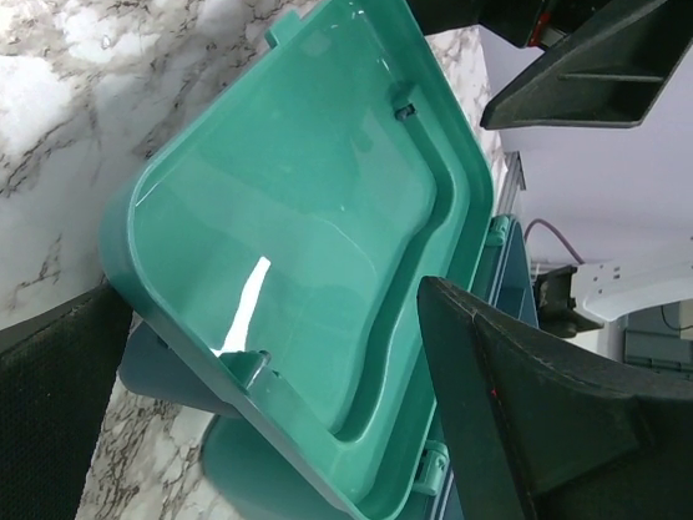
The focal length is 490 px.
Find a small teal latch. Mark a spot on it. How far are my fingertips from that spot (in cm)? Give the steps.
Where the fingertips would meet: at (274, 288), depth: about 14.9 cm
Small teal latch: at (434, 464), depth: about 19.5 cm
Ahead = object depth - fingertip depth = 19.5 - 14.9 = 4.6 cm
Right of the fingertips: about 6.2 cm
Down from the fingertips: about 7.7 cm
Distance = sqrt(ahead^2 + right^2 + down^2) = sqrt(4.6^2 + 6.2^2 + 7.7^2) = 10.9 cm
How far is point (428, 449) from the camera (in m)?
0.201
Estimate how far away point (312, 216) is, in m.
0.209
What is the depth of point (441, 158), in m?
0.287
